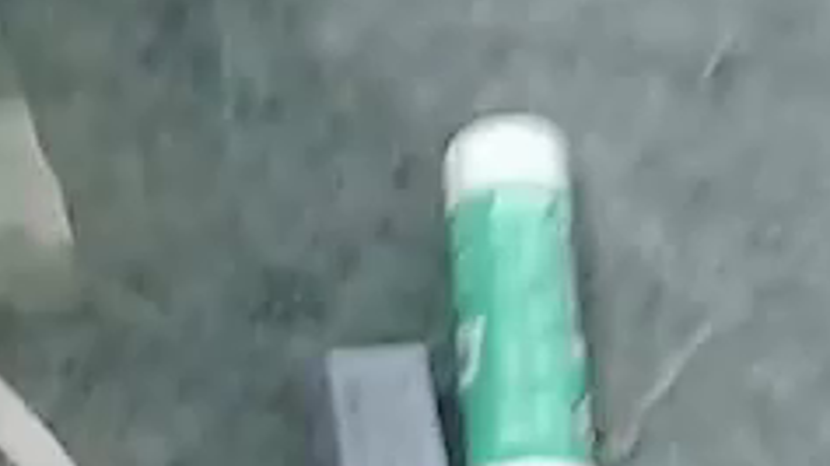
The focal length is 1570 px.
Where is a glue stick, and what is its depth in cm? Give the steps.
Pixel: (527, 362)
Opposite edges: (453, 382), (589, 369)
Span in pixels = sqrt((589 - 453)^2 + (382 - 369)^2) = 137 px
Real span: about 2.0 cm
Distance from the camera = focal length * real span / span in pixels = 1570 * 2.0 / 137 = 22.9 cm
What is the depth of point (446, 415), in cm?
23.8
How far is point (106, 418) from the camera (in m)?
0.233
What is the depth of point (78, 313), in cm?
23.8
